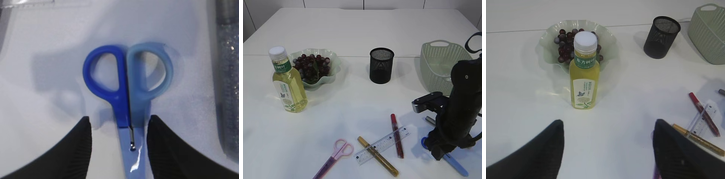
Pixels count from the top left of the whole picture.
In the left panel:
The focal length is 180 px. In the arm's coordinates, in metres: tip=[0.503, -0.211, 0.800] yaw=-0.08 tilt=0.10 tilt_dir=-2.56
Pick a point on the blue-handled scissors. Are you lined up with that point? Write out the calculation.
Blue-handled scissors: at (127, 88)
Where the gripper would land: (118, 120)
Error right in the picture ≈ 0.005 m
Error up in the picture ≈ 0.023 m
Picture right, in the arm's axes = (cos(yaw), sin(yaw)) = (cos(-0.08), sin(-0.08)) = (0.997, -0.080)
Picture up, in the arm's axes = (-sin(yaw), cos(yaw)) = (0.080, 0.997)
Move = error right × picture right + error up × picture up = 0.005 × (0.997, -0.080) + 0.023 × (0.080, 0.997) = (0.007, 0.023) m
Target = tip + move = (0.503, -0.211) + (0.007, 0.023) = (0.510, -0.188) m
Length of the move = √(0.007² + 0.023²) = 0.024 m
Lined up (within 0.02 m)? 0.024 ≥ 0.02, so no
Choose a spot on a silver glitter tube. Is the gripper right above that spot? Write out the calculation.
Silver glitter tube: at (227, 74)
Where the gripper would land: (118, 120)
Error right in the picture ≈ 0.059 m
Error up in the picture ≈ 0.037 m
Picture right, in the arm's axes = (cos(yaw), sin(yaw)) = (cos(-0.08), sin(-0.08)) = (0.997, -0.080)
Picture up, in the arm's axes = (-sin(yaw), cos(yaw)) = (0.080, 0.997)
Move = error right × picture right + error up × picture up = 0.059 × (0.997, -0.080) + 0.037 × (0.080, 0.997) = (0.062, 0.032) m
Target = tip + move = (0.503, -0.211) + (0.062, 0.032) = (0.565, -0.179) m
Length of the move = √(0.062² + 0.032²) = 0.070 m
Lined up (within 0.02 m)? 0.070 ≥ 0.02, so no
